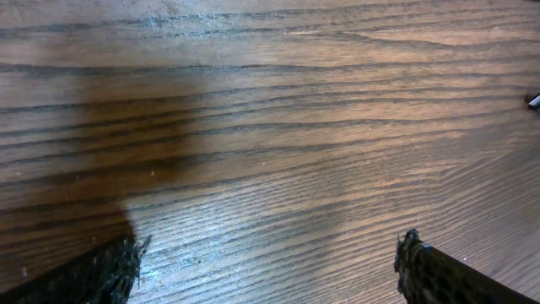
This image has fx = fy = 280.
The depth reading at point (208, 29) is 9.1 cm.
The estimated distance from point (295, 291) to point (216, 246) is 5.0 cm.
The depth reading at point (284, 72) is 10.5 cm.
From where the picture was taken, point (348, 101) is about 11.8 cm away.
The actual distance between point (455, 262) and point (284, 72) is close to 8.1 cm.
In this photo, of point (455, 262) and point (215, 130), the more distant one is point (215, 130).
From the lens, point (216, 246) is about 11.0 cm away.
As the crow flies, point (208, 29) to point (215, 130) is 3.4 cm.
